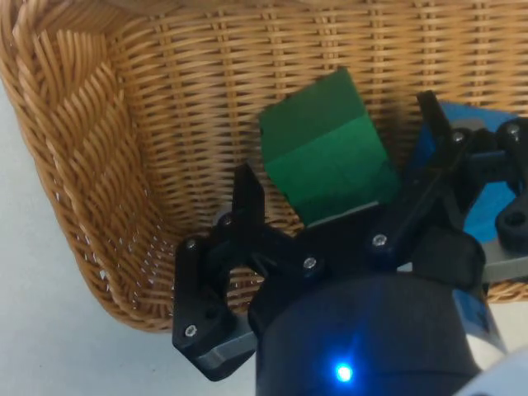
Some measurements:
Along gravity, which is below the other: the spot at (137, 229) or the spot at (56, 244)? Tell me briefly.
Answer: It's the spot at (56, 244).
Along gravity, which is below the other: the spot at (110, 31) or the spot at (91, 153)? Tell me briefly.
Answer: The spot at (110, 31) is lower.
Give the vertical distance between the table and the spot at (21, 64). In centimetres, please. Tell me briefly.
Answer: It's 6.4cm up.
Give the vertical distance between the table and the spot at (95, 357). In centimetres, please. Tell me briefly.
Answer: Its height is 0.0cm.
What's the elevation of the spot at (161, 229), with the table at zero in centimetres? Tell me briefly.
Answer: Its height is 2.0cm.
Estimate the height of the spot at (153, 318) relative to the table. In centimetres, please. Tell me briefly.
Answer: It's 6.6cm up.
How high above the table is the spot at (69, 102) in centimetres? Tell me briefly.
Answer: Its height is 4.9cm.
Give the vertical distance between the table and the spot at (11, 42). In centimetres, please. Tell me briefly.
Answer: It's 6.4cm up.
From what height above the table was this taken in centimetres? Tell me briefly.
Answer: It's 24.9cm up.
